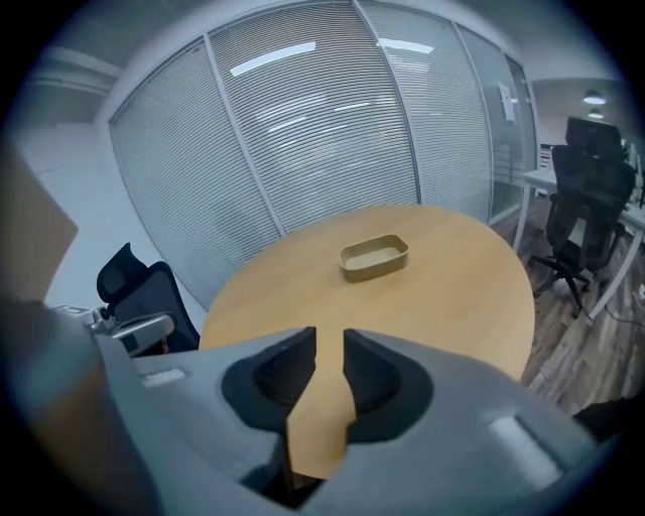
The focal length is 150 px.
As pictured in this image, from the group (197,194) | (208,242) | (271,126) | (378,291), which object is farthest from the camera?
(208,242)

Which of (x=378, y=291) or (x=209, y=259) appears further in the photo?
(x=209, y=259)

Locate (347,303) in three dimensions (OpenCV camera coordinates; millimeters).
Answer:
(50, 107, 329)

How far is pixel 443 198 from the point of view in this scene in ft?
3.783

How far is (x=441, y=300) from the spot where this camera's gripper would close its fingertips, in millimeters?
273

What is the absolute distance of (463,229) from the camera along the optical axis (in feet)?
1.297

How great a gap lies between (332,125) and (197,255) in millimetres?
1407

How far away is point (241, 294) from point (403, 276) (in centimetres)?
52.9

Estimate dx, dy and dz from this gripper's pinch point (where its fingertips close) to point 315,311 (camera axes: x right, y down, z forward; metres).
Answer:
(-0.013, 0.076, 0.232)

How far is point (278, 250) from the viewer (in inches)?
29.90

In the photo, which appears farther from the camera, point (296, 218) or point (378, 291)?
point (296, 218)

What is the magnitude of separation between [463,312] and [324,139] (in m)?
1.112

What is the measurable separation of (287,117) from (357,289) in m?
1.091

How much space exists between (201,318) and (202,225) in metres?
0.917

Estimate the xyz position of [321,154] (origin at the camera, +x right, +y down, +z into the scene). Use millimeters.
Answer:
(-17, -671, 904)

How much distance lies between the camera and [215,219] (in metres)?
0.957

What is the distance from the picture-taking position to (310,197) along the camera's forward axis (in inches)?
40.15

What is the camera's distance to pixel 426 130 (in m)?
0.870

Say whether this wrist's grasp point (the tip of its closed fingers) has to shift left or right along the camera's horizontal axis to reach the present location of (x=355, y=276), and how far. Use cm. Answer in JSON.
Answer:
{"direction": "right", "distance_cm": 8.2}

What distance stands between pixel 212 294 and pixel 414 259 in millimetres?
1589

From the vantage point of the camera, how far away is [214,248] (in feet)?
3.432

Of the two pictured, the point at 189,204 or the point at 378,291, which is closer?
the point at 378,291

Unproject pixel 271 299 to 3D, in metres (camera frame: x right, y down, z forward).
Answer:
(-0.157, 0.130, 0.428)

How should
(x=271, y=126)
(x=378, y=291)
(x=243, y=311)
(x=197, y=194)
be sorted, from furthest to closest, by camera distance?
(x=197, y=194) → (x=271, y=126) → (x=243, y=311) → (x=378, y=291)

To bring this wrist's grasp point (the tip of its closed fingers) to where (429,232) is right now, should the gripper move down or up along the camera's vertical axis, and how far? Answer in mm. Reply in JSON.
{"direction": "up", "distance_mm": 132}

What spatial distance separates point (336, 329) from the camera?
283mm

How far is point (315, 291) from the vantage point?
1.305 feet
